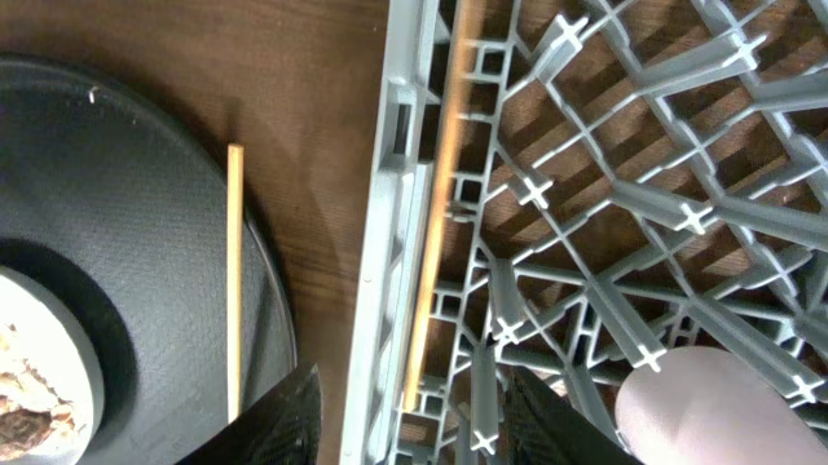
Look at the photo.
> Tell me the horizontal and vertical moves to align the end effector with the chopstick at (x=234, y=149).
Left 101 mm, then up 15 mm
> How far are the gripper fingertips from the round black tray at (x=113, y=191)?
~284 mm
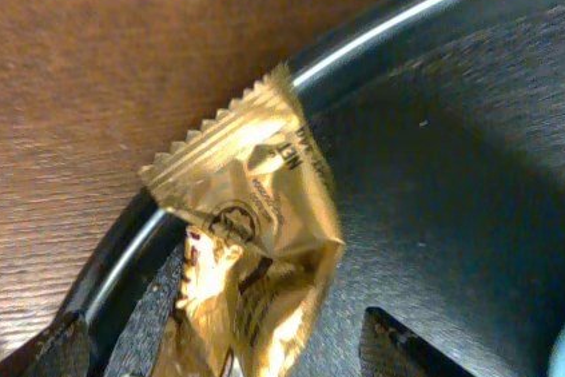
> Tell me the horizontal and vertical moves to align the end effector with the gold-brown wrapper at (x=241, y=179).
Right 3 mm, then up 38 mm
